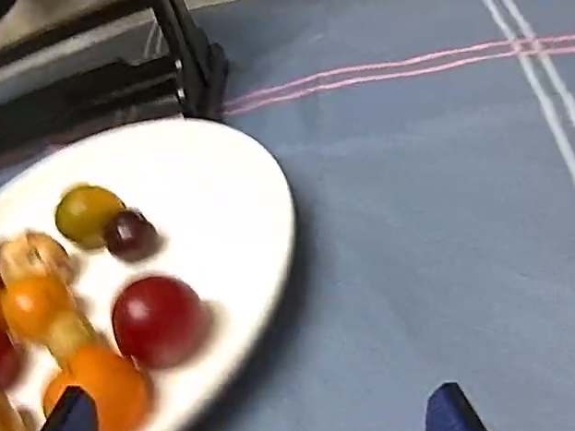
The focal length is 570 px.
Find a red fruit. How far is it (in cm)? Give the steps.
Pixel: (161, 317)
Edges: (123, 355), (191, 288)
Size in pixels = √((191 - 123)² + (355 - 288)²) = 95 px
True size ≈ 4.0 cm
Distance = focal length · true size / size in pixels = 570 · 4.0 / 95 = 24.0 cm
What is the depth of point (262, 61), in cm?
42.3
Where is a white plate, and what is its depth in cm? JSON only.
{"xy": [213, 193], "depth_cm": 31.2}
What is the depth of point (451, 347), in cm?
21.1
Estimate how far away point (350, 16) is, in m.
0.42
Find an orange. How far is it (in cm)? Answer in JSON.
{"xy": [33, 301], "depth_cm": 26.8}
